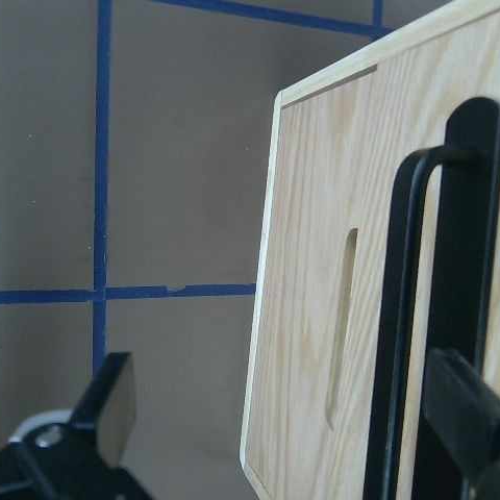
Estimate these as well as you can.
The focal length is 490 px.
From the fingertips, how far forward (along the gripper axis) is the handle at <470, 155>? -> Approx. 4.9 centimeters.
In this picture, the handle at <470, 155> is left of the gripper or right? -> Right.
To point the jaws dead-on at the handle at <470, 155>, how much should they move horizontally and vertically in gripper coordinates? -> Right 7.6 centimeters, up 6.7 centimeters.
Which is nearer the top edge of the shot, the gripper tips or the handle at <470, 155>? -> The handle at <470, 155>.
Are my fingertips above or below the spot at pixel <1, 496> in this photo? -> Above.
